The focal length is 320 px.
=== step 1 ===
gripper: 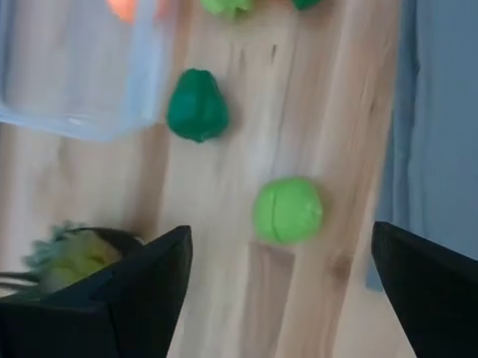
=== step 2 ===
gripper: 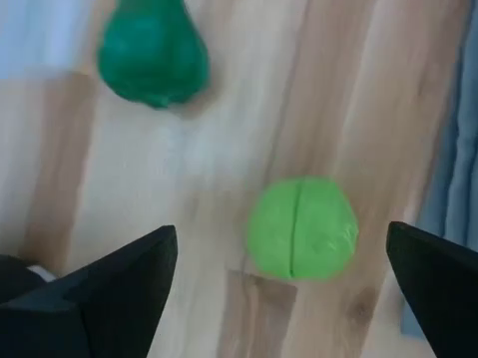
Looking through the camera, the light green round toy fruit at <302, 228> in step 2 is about 0.136 m away.
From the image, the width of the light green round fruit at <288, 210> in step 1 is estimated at 0.049 m.
